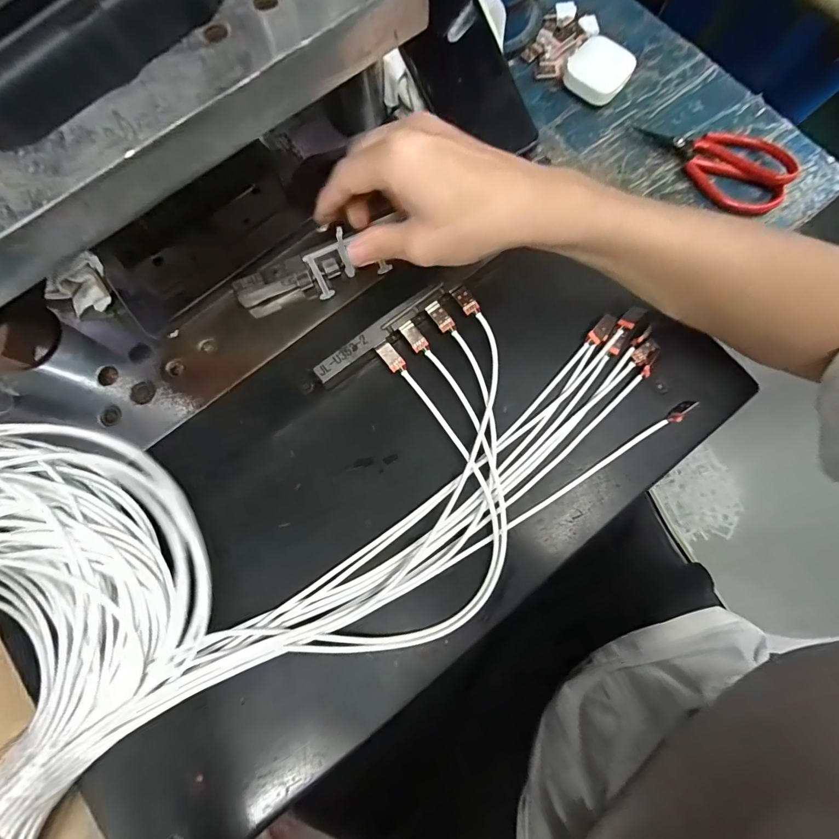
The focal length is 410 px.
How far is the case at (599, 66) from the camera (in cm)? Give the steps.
Endpoints: (615, 41), (578, 97)
Physical span ≈ 5.8 cm
Apparent span = √((615 - 578)² + (97 - 41)²) = 67 px
Distance from the camera = focal length · physical span / apparent span = 410 · 5.8 / 67 = 35.5 cm
